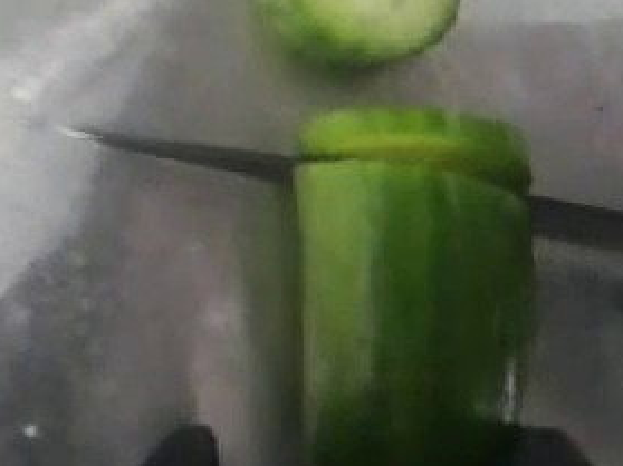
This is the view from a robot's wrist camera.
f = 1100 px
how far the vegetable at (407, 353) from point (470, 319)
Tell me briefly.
0.007 m or so.
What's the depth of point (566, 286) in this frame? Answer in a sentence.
It's about 0.141 m away.
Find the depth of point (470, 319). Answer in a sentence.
I'd say 0.109 m.
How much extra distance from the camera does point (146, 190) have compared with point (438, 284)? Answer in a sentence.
Depth difference is 0.020 m.
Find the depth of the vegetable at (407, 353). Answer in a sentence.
I'd estimate 0.107 m.
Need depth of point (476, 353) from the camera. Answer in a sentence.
The camera is 0.109 m from point (476, 353).
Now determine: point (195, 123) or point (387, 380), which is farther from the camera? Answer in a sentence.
Point (195, 123) is the farther one.
